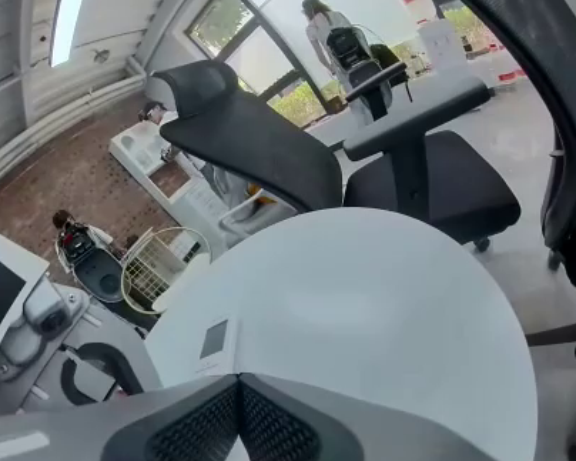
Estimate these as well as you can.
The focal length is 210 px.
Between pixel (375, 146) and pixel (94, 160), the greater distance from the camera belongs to pixel (94, 160).
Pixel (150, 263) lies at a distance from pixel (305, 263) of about two thousand four hundred two millimetres.
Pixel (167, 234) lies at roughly two thousand seven hundred twenty-five millimetres from the camera.
